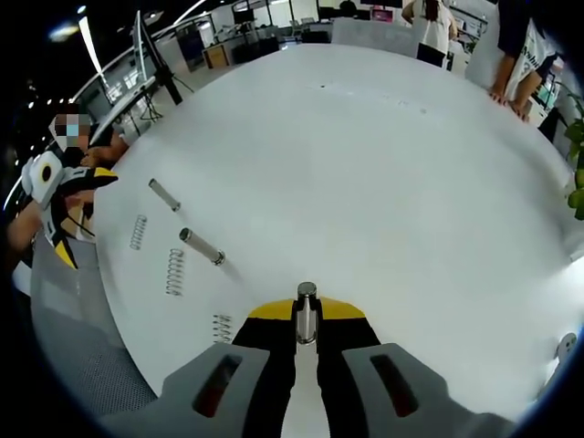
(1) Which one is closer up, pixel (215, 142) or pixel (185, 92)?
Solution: pixel (215, 142)
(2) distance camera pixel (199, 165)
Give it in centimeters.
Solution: 26.8 centimetres
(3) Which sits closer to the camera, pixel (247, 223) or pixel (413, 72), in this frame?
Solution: pixel (247, 223)
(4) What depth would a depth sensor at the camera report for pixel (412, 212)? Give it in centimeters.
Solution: 17.7 centimetres
